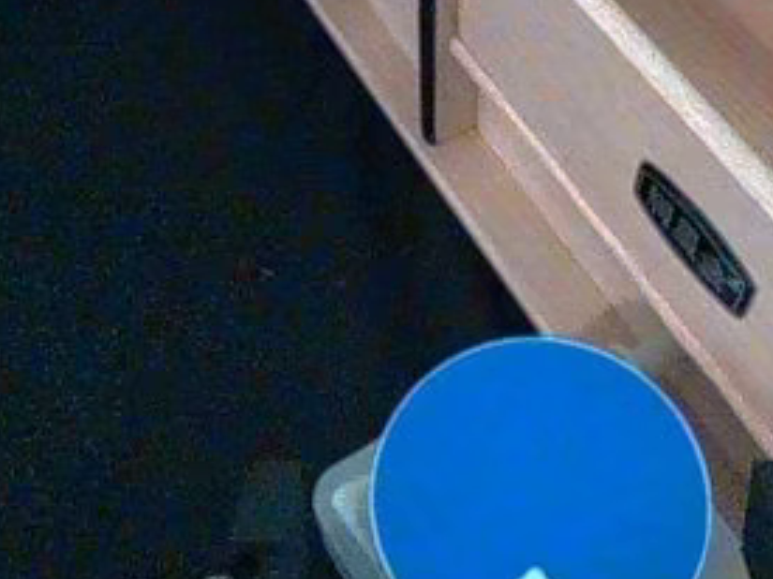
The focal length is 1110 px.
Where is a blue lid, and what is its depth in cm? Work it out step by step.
Pixel: (541, 498)
Edges: (372, 504), (709, 504)
Apparent span = 709 - 372 = 337 px
Real span ~ 5.2 cm
Distance = focal length * real span / apparent span = 1110 * 5.2 / 337 = 17.1 cm
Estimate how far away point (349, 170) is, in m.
0.27
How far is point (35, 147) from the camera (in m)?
0.27
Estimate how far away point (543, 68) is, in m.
0.21
